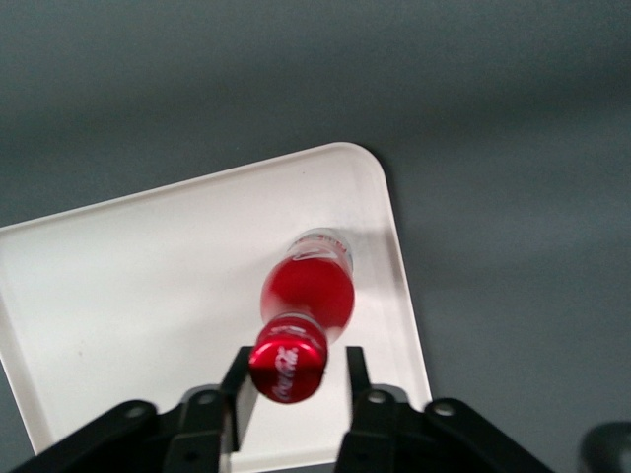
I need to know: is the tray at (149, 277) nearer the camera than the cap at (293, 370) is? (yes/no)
no
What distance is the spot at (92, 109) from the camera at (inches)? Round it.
12
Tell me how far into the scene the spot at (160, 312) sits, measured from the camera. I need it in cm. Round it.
33
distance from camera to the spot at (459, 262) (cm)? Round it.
30
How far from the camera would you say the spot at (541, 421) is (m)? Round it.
0.32
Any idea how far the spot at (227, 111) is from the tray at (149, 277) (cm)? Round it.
16
